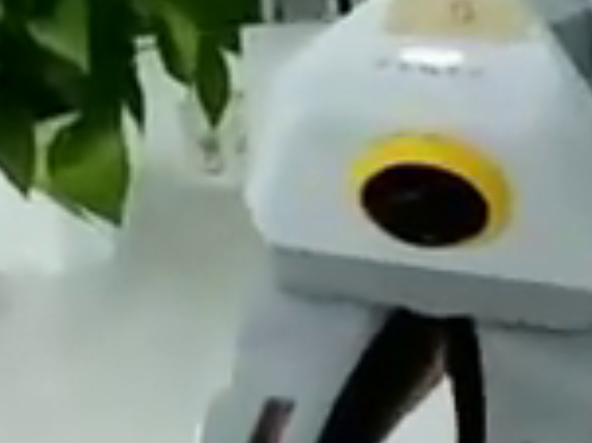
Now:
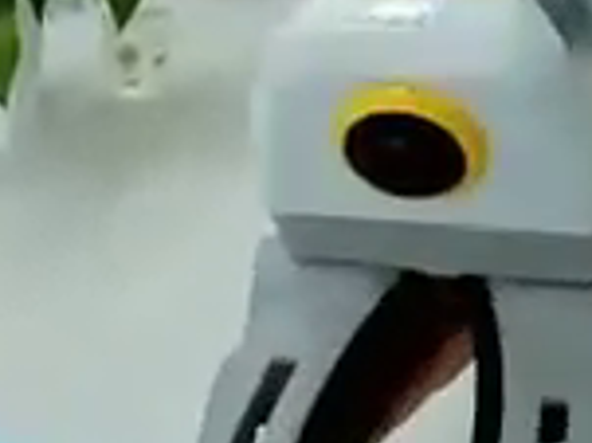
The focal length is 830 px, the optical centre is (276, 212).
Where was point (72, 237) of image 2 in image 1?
[217, 358]
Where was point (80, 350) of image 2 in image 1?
out of view
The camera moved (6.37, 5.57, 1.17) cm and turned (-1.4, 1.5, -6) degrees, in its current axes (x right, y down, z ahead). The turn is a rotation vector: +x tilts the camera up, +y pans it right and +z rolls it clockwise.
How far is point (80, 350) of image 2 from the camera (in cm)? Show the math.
Match in image 1: out of view, so can't triangulate
Depth by eye ≈ 36.2 cm
